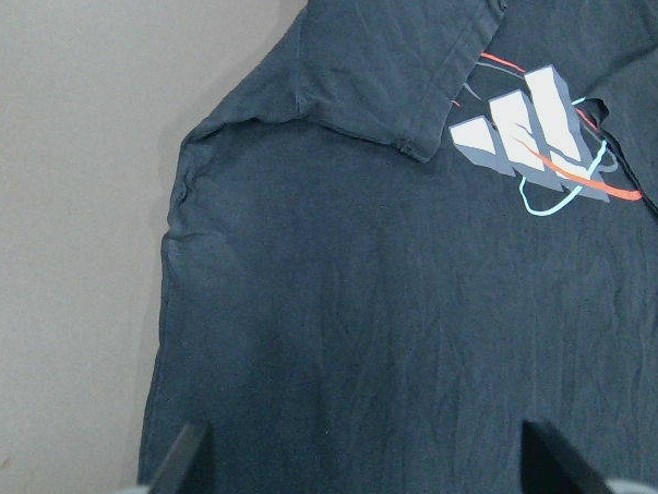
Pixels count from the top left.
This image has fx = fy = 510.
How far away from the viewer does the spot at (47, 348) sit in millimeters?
274mm
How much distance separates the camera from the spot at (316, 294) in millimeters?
329mm
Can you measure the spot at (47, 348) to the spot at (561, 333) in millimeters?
348mm
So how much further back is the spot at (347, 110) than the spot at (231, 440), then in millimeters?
72mm
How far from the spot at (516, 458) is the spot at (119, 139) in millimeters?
331mm
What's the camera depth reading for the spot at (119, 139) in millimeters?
312mm
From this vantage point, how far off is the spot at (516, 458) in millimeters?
342mm
